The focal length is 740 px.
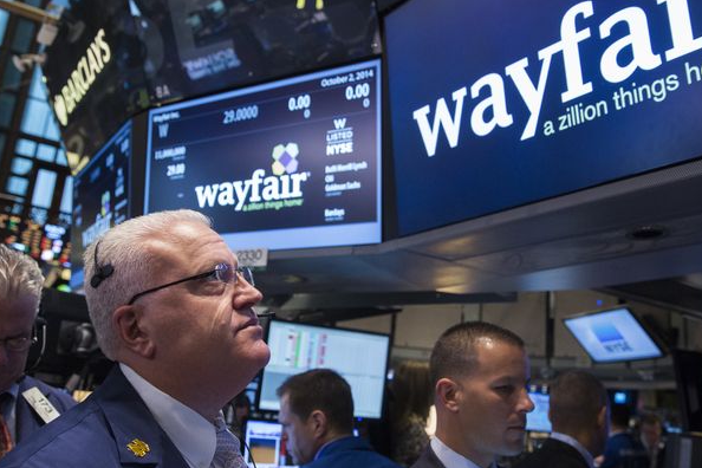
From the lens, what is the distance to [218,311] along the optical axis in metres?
1.32

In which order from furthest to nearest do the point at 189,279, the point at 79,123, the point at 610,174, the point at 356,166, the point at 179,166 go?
the point at 79,123, the point at 179,166, the point at 356,166, the point at 610,174, the point at 189,279

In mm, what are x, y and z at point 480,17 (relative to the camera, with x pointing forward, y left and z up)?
(2676, -470, 788)

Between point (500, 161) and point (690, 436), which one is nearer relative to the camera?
point (500, 161)

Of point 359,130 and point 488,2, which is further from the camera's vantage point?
point 359,130

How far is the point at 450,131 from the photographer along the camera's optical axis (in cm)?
277

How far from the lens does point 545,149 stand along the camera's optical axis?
2.41 meters

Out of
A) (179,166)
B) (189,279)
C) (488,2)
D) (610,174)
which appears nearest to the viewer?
(189,279)

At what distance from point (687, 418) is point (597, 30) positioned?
10.6 ft

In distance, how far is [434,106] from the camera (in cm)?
287

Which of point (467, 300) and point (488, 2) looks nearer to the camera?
point (488, 2)

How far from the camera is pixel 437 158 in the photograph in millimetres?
2829

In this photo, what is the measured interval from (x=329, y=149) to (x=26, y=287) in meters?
1.65

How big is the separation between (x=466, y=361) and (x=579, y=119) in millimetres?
833

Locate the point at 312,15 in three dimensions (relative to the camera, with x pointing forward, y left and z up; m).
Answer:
(3.48, 0.18, 1.03)

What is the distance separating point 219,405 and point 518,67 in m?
1.68

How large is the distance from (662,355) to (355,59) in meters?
3.20

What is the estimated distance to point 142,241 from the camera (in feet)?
4.40

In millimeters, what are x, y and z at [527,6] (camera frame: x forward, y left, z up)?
(2501, -601, 774)

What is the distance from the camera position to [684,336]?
12.8 meters

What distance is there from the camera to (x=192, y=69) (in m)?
3.94

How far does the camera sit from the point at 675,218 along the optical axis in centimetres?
241

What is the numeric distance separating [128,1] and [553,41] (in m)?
2.78
